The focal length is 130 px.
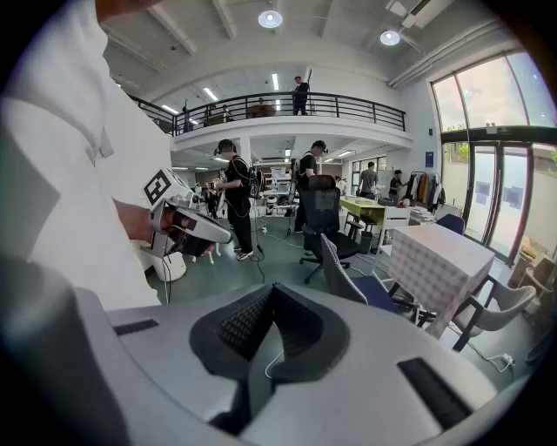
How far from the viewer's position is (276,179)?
12.141 feet

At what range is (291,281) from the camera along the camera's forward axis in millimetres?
1438

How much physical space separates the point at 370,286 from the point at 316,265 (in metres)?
0.952

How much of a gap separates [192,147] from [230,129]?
1.479 meters

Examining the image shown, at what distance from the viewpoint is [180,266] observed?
1.449 meters

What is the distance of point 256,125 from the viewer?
3.101 metres

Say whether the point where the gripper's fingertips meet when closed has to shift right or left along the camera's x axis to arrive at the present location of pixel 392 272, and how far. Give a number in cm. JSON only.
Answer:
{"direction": "right", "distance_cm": 94.2}

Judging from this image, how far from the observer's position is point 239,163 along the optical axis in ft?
4.647

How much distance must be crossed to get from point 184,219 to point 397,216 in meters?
1.710

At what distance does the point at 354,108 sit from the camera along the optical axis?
2895 millimetres

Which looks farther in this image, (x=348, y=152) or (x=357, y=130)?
(x=348, y=152)

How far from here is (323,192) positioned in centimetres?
149.5

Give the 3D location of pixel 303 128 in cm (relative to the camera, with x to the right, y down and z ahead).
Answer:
(67.7, -243.0, 301.0)

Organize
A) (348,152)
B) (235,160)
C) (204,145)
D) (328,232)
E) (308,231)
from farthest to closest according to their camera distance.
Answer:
(348,152) > (204,145) > (328,232) > (235,160) > (308,231)

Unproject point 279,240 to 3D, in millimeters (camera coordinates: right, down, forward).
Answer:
(44, 379, 2496)

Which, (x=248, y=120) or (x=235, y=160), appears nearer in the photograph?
(x=235, y=160)

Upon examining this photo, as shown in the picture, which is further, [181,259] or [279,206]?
[279,206]

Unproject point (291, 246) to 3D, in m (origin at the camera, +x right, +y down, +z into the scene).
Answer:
(0.238, 0.438, 2.274)

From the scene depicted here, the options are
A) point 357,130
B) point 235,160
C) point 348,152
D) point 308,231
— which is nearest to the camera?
point 308,231

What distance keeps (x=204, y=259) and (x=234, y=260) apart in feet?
1.643

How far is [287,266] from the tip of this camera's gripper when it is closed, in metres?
1.719

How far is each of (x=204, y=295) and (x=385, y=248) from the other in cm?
200.9

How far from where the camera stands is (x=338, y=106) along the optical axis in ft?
9.595

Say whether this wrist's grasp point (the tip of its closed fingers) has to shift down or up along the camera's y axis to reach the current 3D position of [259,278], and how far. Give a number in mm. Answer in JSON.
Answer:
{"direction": "down", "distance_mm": 643}

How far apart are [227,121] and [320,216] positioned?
429.9 centimetres

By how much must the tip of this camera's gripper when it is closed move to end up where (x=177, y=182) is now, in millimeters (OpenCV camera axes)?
(-167, -121, 87)

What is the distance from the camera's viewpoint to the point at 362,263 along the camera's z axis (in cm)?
162.3
